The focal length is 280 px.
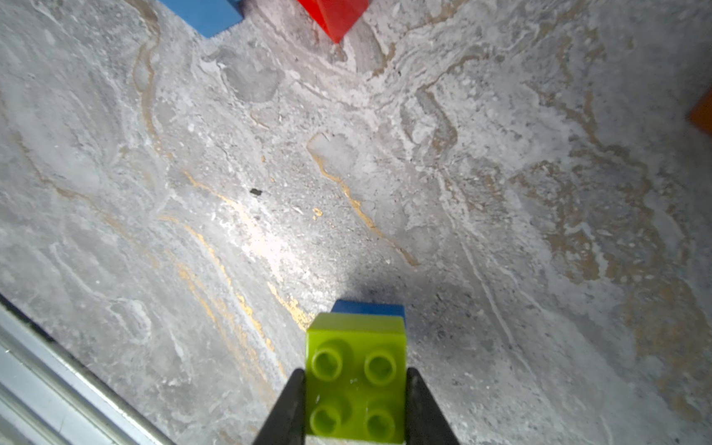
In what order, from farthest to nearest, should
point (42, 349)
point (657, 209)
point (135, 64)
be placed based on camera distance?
point (42, 349), point (135, 64), point (657, 209)

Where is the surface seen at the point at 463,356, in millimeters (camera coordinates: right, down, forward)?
(47, 55, 122)

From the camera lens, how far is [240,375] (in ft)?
0.453

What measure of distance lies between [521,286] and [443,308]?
0.108 feet

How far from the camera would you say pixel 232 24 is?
0.392 feet

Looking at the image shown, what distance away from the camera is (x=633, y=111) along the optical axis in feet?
0.339

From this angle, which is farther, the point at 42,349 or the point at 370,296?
the point at 42,349

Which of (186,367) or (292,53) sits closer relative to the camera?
(292,53)

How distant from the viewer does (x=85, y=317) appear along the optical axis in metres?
0.148

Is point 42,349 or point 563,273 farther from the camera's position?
point 42,349

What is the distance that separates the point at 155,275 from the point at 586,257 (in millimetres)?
194

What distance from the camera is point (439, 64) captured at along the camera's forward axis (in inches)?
4.37

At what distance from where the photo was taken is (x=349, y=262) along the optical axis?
124 mm

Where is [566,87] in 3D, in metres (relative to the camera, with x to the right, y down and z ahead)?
(0.080, -0.048, 0.106)

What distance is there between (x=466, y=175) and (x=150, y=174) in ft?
0.472

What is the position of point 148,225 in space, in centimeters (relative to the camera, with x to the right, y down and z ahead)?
(-10.1, 0.1, 13.7)

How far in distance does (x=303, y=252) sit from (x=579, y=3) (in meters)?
0.139

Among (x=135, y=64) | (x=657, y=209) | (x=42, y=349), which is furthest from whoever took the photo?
(x=42, y=349)

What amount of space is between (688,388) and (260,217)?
0.189 m

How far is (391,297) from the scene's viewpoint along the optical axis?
0.123 meters

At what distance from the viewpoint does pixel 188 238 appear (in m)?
0.134

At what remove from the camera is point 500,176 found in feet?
0.368

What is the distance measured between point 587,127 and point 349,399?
12.5 centimetres
